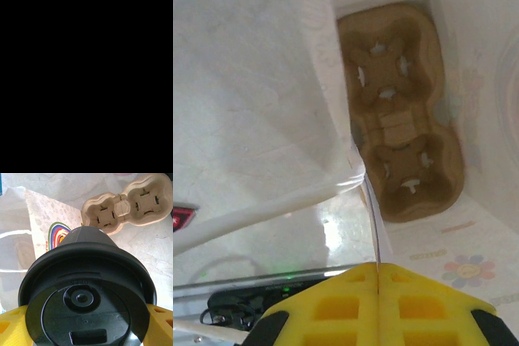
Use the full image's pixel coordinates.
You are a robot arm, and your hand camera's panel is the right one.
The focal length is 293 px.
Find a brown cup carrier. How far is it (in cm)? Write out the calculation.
Location: (398, 154)
Edge pixels: (379, 5), (422, 217)
Apparent size = sqrt((422 - 379)**2 + (217 - 5)**2) = 216 px
Real size ~ 23.4 cm
Depth = focal length * real size / apparent size = 293 * 23.4 / 216 = 31.7 cm
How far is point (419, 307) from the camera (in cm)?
7.1
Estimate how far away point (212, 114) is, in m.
0.32
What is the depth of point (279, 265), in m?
0.38
